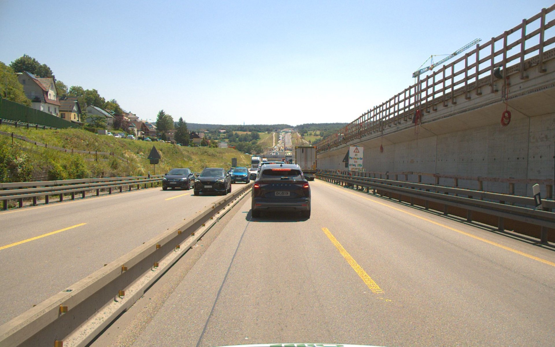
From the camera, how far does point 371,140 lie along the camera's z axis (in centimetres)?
4240

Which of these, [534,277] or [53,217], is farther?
[53,217]

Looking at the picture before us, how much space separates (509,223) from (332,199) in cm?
996

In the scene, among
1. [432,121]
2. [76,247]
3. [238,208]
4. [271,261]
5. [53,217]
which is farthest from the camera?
[432,121]

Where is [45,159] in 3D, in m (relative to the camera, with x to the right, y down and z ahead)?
(-11.65, -0.51, 23.02)

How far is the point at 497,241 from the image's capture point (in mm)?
10037

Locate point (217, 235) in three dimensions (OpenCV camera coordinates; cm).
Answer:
(-144, 139, 1044)

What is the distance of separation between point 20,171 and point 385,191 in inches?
761

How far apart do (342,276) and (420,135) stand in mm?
24677

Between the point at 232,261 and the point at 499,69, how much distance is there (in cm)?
1378

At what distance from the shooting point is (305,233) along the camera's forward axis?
35.4 ft

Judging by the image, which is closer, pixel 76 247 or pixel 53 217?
pixel 76 247

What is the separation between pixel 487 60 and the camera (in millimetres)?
18586

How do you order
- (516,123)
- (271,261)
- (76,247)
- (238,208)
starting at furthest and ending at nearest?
(516,123) > (238,208) > (76,247) > (271,261)

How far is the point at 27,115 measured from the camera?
116 feet

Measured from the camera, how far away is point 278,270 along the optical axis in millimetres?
7068

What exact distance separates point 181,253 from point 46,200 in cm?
1575

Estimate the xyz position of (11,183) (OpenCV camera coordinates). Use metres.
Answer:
(-11.28, 0.52, 19.46)

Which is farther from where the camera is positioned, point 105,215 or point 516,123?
point 516,123

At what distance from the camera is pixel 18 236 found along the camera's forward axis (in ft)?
33.7

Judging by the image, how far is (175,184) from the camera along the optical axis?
1291 inches

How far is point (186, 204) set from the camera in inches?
757

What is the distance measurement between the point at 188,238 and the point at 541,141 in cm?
1362
